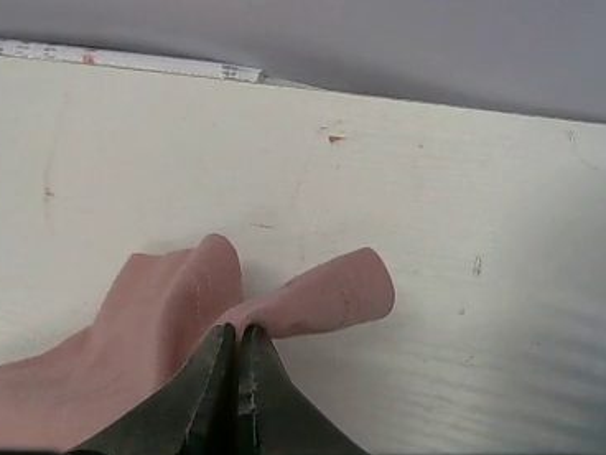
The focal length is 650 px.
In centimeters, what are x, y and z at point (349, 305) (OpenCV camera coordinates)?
(1.5, 2.5, 20.3)

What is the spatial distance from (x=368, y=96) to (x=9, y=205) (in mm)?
172

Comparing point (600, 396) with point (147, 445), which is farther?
point (600, 396)

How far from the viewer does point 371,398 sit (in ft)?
0.83

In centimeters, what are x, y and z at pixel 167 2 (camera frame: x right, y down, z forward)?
(-5.8, -9.5, 27.6)

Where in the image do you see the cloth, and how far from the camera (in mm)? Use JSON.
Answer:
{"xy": [282, 299], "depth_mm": 164}

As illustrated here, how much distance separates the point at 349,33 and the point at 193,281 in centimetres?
12.0

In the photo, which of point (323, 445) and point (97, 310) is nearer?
point (323, 445)

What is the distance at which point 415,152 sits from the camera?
0.911ft

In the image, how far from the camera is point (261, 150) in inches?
11.28

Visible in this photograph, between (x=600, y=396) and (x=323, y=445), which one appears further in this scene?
(x=600, y=396)

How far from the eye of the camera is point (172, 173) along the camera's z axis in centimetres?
28.9

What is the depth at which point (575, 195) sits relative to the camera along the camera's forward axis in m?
0.26

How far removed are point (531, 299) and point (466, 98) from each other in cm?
9.0

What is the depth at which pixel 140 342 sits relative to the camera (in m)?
0.25

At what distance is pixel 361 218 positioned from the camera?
0.895 ft

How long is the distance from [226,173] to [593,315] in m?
0.16

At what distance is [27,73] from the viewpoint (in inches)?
12.29
